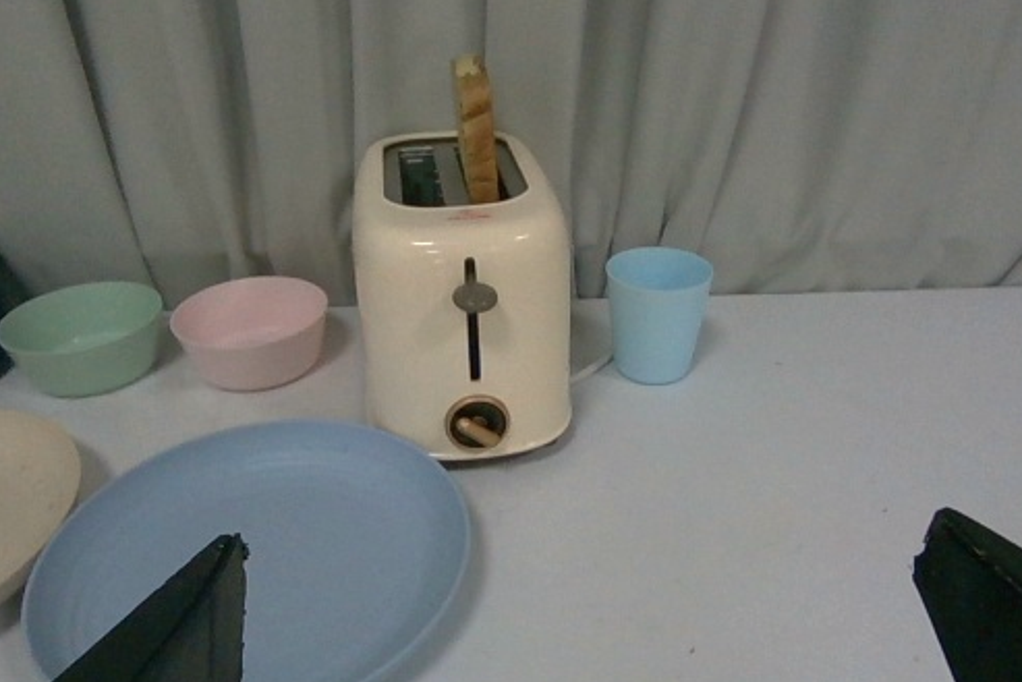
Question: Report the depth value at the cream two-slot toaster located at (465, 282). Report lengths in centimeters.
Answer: About 46.2 cm

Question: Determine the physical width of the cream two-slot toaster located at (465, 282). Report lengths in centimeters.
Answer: About 12.7 cm

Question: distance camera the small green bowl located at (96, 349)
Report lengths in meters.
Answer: About 0.592 m

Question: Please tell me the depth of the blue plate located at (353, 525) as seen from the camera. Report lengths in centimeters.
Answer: About 47.9 cm

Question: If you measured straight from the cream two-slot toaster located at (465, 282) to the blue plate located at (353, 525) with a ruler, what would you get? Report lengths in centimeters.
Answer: About 15.5 cm

